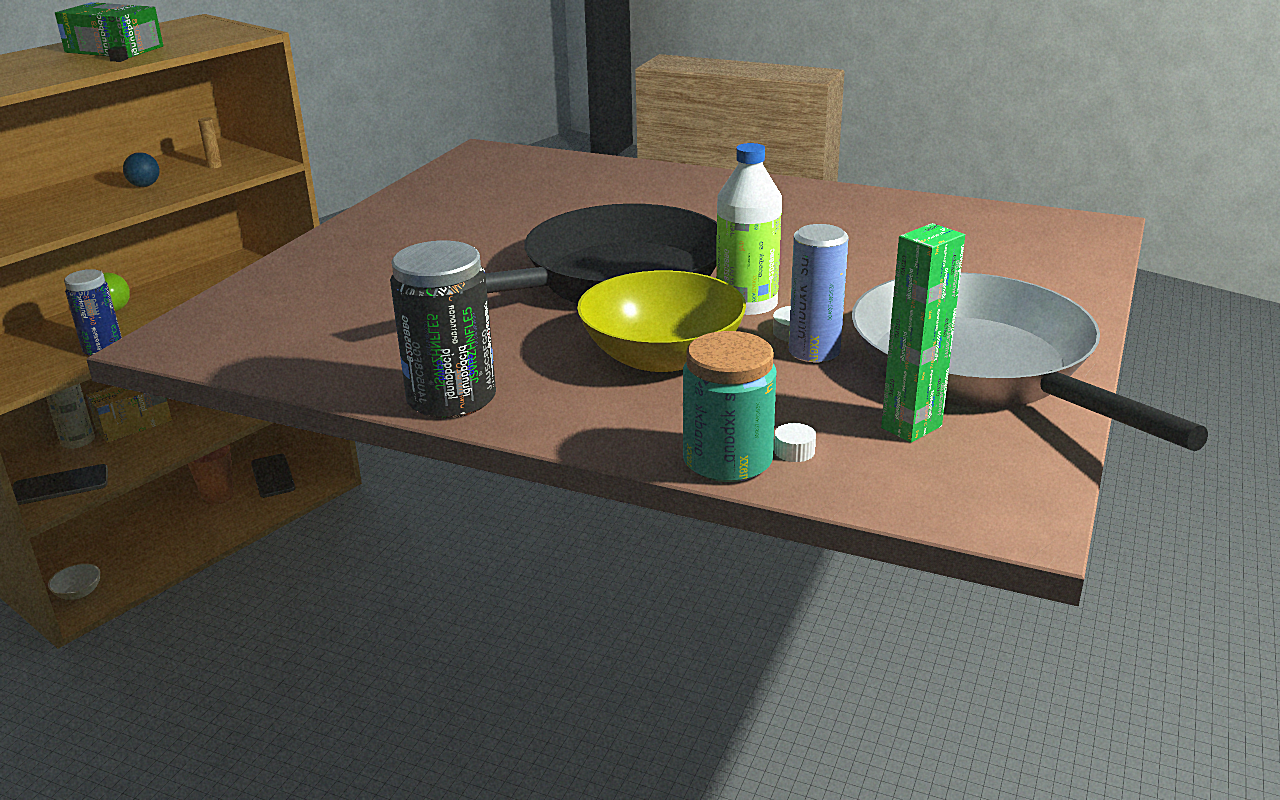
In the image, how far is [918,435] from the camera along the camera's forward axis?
1.086 meters

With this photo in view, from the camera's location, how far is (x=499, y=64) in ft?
13.554

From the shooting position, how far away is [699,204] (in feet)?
5.325

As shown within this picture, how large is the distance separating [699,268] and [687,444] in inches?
13.45

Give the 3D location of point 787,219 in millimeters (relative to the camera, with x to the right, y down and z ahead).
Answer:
(193, -236, 1568)

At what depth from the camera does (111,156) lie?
2.085 meters

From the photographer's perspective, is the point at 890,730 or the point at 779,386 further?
the point at 890,730

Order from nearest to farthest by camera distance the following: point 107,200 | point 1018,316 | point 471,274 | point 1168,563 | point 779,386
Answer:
point 471,274 → point 779,386 → point 1018,316 → point 107,200 → point 1168,563

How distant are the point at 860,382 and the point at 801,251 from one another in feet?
0.467

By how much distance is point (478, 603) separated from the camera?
2100 millimetres

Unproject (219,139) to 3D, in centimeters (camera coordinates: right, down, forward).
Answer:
(-78.2, -48.4, 222.6)

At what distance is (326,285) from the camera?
141.4cm

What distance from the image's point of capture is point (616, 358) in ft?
3.912

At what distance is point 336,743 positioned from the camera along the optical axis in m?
1.819

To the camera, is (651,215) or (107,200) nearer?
(651,215)

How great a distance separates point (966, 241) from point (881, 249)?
0.365 ft

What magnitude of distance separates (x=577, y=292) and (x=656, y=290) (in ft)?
0.319
